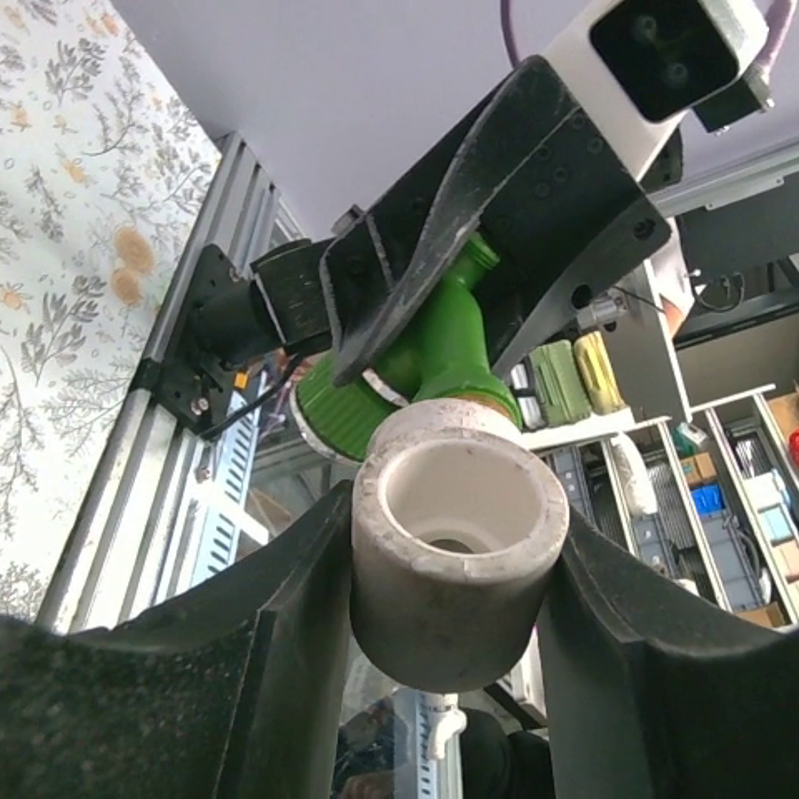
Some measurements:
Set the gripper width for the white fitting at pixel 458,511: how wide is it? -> 3.1 centimetres
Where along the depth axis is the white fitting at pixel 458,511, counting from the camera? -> 11.3 centimetres
